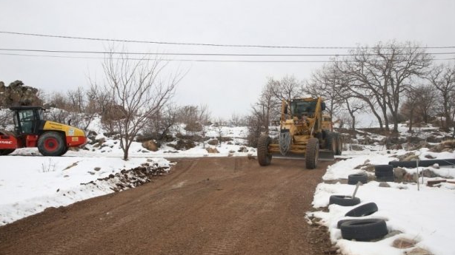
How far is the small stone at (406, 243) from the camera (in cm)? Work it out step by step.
Edges: (392, 243), (417, 243)
Physical span ≈ 30.3 cm
Apparent span = 417 - 392 = 25 px
Focal length ≈ 280 px
Depth = focal length × physical span / apparent span = 280 × 30.3 / 25 = 339.4 cm
